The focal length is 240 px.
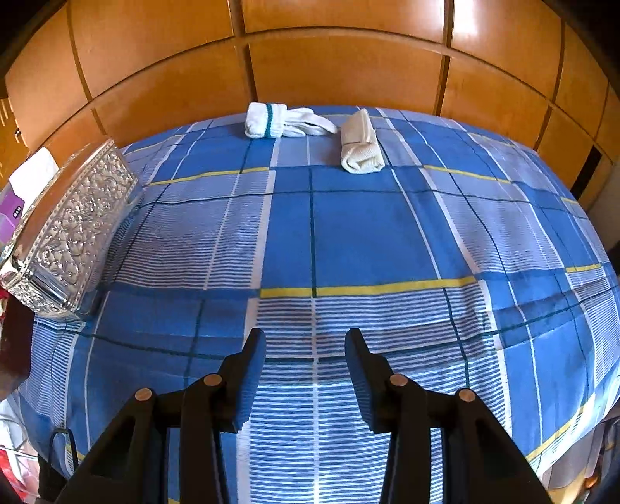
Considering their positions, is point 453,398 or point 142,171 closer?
point 453,398

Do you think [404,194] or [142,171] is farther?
[142,171]

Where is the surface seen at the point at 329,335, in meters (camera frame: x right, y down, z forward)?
(0.015, 0.040, 0.143)

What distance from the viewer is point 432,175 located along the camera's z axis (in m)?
0.238

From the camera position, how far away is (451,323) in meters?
0.140

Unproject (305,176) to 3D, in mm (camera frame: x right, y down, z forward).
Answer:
(0, -100, 240)

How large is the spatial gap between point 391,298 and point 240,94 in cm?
45.8

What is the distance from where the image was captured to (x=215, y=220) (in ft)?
0.684

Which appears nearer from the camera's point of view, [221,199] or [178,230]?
[178,230]

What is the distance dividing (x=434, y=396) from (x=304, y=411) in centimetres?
7.5

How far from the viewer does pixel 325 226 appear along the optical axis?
0.651 feet

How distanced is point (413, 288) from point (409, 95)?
0.442 m

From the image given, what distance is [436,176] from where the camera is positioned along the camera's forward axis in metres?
0.236

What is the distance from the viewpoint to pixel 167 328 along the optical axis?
0.147 meters

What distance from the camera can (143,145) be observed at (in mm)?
352

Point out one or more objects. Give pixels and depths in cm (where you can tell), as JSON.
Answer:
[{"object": "blue checked tablecloth", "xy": [349, 240], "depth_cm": 18.8}, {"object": "silver embossed tissue box", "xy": [72, 229]}, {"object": "beige rolled cloth", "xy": [361, 142], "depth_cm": 24.0}, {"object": "orange wooden panel wall", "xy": [329, 58]}]

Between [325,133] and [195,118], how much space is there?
1.013 feet

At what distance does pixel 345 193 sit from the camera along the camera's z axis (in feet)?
0.728
